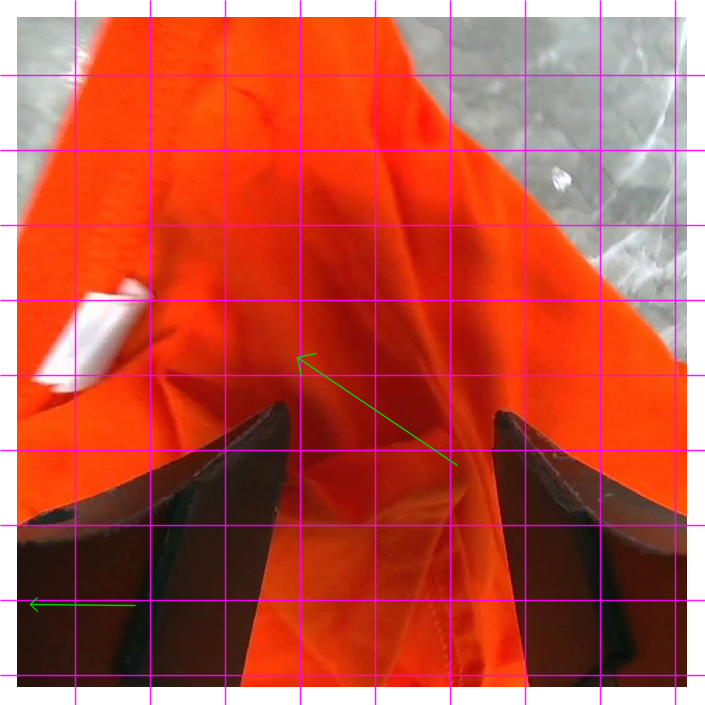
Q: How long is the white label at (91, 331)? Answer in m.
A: 0.03m
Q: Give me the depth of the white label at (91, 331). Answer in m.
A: 0.13m
